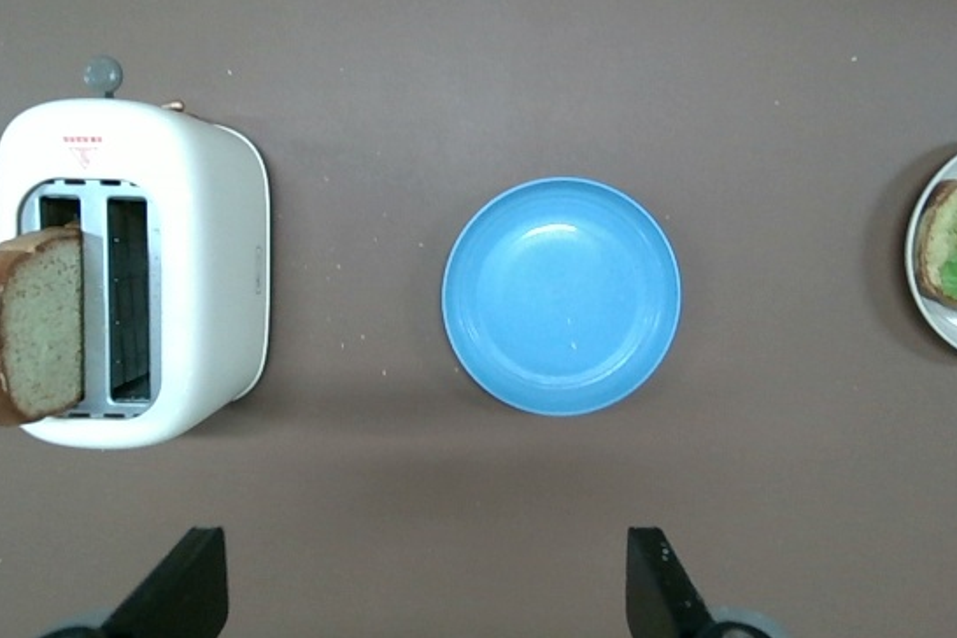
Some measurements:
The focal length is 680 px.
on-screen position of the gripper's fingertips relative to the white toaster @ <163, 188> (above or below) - below
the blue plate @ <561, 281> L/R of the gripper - right
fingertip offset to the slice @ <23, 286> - left 0.234 m, up 0.043 m and forward 0.206 m
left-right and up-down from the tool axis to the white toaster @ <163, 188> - left 0.180 m and up 0.099 m
